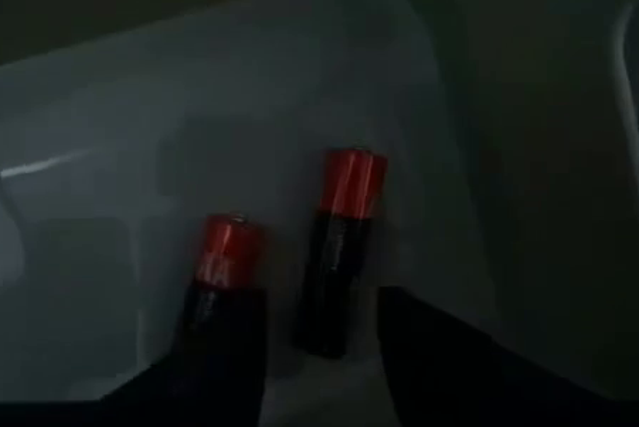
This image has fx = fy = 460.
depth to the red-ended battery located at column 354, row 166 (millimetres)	106
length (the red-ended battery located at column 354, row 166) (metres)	0.049
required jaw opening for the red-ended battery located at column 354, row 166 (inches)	0.5
